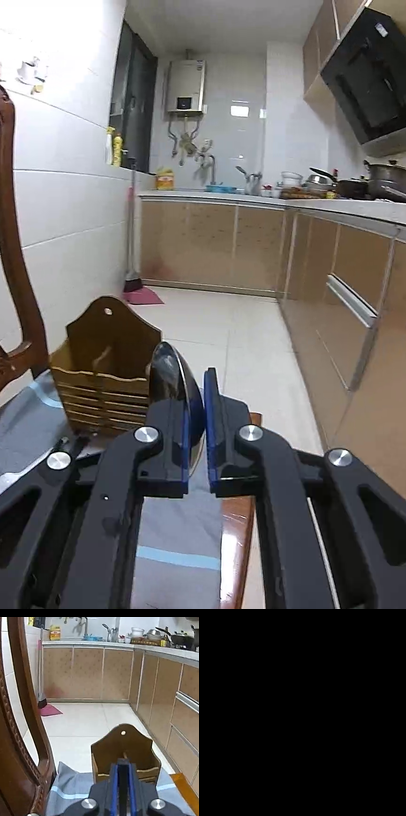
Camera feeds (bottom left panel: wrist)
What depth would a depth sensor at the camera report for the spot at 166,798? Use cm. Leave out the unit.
41.6
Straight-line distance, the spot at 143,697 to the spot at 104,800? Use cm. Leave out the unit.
179.1
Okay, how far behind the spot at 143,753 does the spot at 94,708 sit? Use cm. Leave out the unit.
182.6
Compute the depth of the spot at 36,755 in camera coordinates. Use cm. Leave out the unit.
127.6
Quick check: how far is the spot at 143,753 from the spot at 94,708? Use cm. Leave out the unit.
184.2
